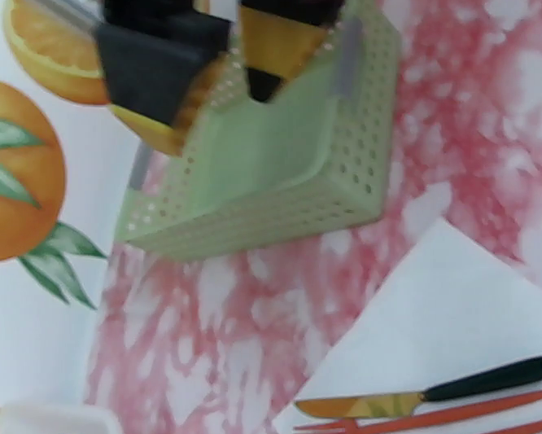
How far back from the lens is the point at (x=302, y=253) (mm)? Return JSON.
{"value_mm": 457}
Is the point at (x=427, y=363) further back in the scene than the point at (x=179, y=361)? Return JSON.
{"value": false}
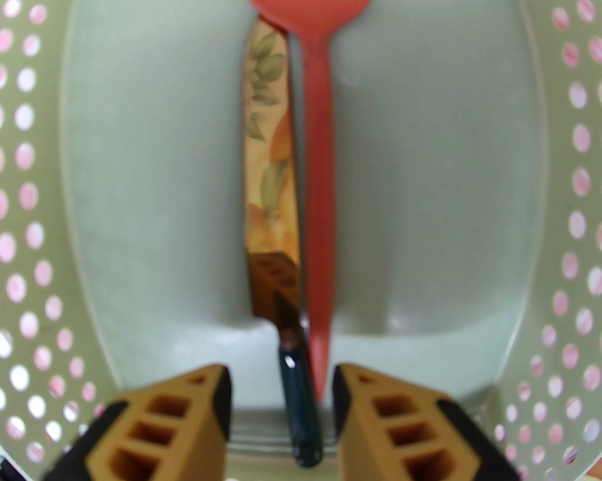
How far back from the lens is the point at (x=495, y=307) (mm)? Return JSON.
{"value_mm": 99}
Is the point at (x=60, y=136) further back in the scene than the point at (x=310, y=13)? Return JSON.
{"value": true}
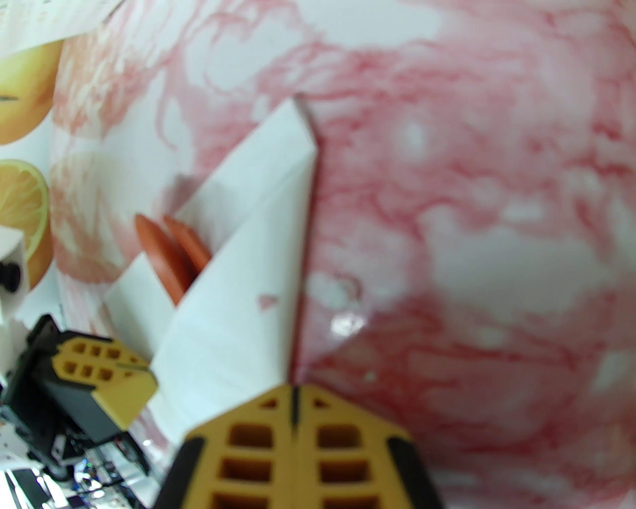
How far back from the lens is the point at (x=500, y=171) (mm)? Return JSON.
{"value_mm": 52}
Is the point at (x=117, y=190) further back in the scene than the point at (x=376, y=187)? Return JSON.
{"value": true}
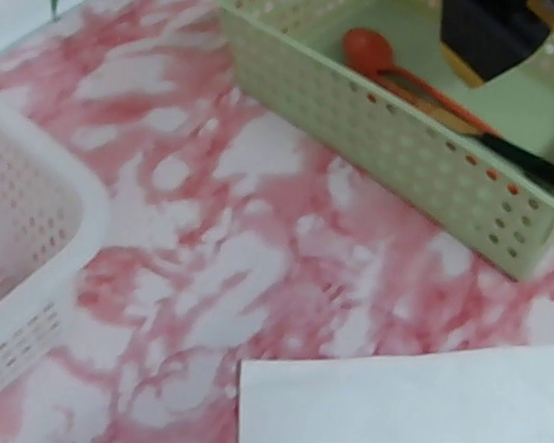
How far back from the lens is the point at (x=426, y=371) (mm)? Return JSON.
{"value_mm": 347}
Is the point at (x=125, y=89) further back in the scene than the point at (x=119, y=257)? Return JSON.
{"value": true}
